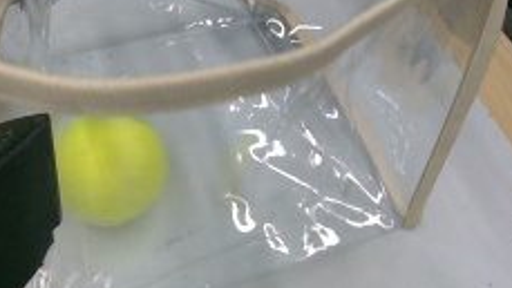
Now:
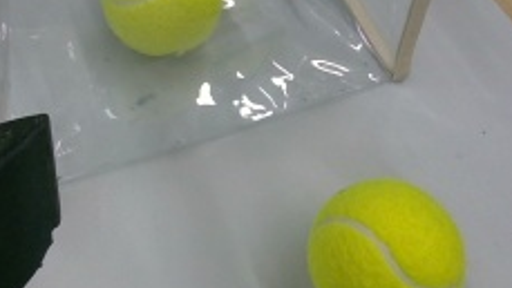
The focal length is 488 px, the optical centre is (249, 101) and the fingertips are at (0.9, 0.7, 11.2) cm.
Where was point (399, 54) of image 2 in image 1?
[413, 201]
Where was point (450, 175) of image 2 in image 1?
out of view
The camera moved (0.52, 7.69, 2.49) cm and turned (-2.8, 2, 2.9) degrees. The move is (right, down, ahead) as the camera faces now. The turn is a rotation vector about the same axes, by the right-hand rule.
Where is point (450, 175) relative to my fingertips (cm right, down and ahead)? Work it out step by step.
In image 1: out of view, so can't triangulate
Depth by eye: about 27.9 cm
Right of the camera = (x - centre x) * depth / focal length = (450 - 249) * 27.9 / 488 = 11.5 cm
Down from the camera = (y - centre y) * depth / focal length = (175 - 101) * 27.9 / 488 = 4.2 cm
From the fingertips = (right, down, depth) - fingertips = (11.5, 4.2, 27.9) - (0.9, 0.7, 11.2) = (10.6, 3.5, 16.7) cm
Between the fingers? no
